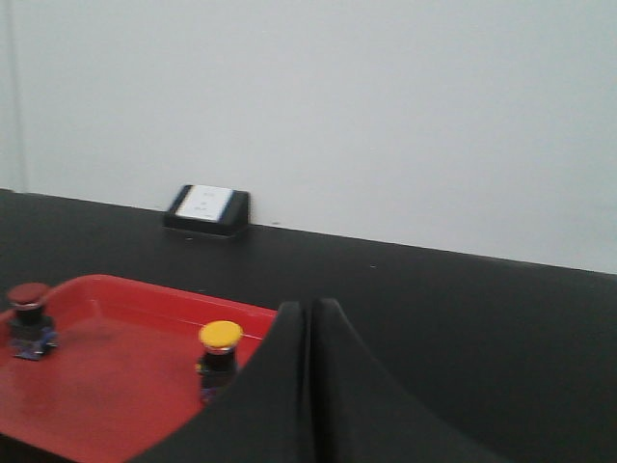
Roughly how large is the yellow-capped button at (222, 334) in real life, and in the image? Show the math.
Real size ≈ 4.0 cm
Edges: (199, 334), (242, 334)
Apparent size = 242 − 199 = 43 px
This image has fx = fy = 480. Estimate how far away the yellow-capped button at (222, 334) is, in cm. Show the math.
Depth = focal length × real size / apparent size = 480 × 4.0 / 43 = 44.7 cm
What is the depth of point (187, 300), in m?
0.604
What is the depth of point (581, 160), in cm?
78.9
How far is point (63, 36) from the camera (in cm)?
100.0
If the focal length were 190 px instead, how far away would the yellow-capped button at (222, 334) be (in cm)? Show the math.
Depth = focal length × real size / apparent size = 190 × 4.0 / 43 = 17.7 cm
